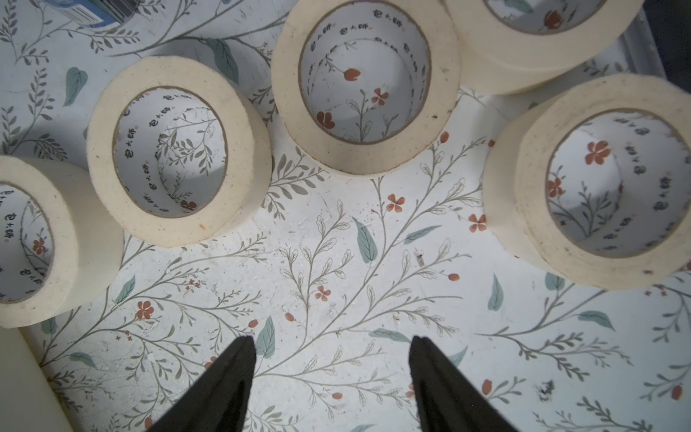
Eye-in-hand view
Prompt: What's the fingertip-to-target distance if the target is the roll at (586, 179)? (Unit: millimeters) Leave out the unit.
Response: 215

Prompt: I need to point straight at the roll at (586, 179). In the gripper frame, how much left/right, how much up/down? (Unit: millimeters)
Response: 184 right; 29 up

